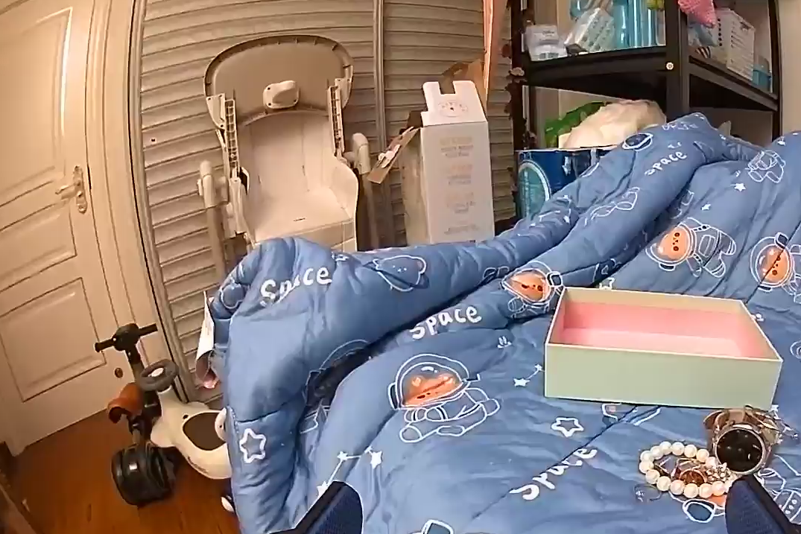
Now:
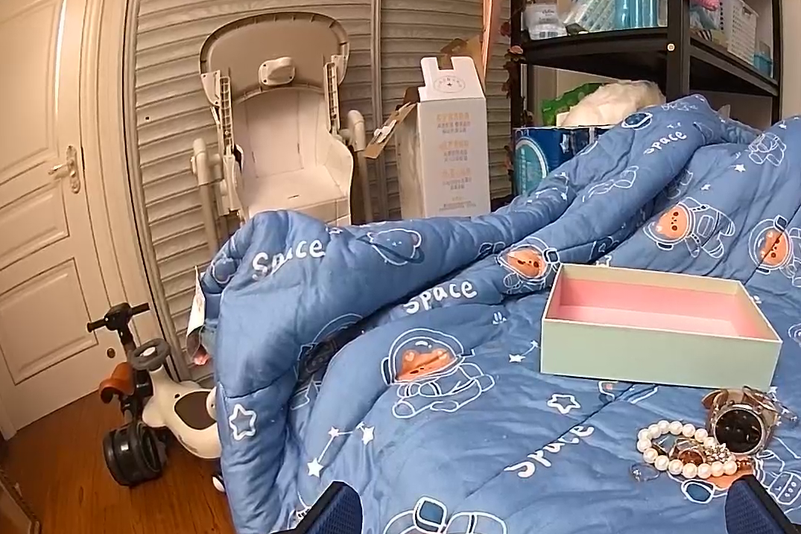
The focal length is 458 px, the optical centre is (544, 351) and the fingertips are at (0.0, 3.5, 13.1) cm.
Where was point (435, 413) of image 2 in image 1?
[442, 438]
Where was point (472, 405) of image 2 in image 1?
[478, 429]
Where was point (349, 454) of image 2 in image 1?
[358, 477]
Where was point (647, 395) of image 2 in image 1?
[650, 416]
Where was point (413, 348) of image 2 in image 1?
[420, 373]
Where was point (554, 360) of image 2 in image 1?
[558, 383]
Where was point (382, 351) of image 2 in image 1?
[389, 377]
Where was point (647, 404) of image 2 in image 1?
[650, 426]
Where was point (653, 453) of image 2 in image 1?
[655, 474]
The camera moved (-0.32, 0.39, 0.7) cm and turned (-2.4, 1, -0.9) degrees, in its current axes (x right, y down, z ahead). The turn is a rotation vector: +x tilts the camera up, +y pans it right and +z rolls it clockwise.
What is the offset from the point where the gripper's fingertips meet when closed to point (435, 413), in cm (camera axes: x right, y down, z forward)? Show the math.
Match in image 1: (442, 438)
Lens distortion: small
With the camera's turn undone = (442, 438) rotated by (2.4, -1, 0.9) degrees = (433, 417)
Shift in y = 417 - 413 = 4 px, too small to triangulate
Depth by eye ~ 31.0 cm
Right of the camera ~ -7.6 cm
Down from the camera ~ 4.4 cm
From the fingertips = (right, down, depth) - fingertips = (-7.6, 4.4, 31.0) - (0.0, 3.5, 13.1) = (-7.6, 0.9, 17.9) cm
Between the fingers? no
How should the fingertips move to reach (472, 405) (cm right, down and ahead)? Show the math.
Match in image 1: (478, 429)
Lens distortion: small
With the camera's turn undone = (478, 429) rotated by (2.4, -1, 0.9) degrees = (469, 408)
Shift in x = 469 - 472 = -3 px, too small to triangulate
Depth by eye ~ 32.1 cm
Right of the camera = (x - centre x) * depth / focal length = (472 - 544) * 32.1 / 458 = -5.0 cm
Down from the camera = (y - centre y) * depth / focal length = (405 - 351) * 32.1 / 458 = 3.8 cm
From the fingertips = (right, down, depth) - fingertips = (-5.0, 3.8, 32.1) - (0.0, 3.5, 13.1) = (-5.0, 0.3, 19.0) cm
Between the fingers? no
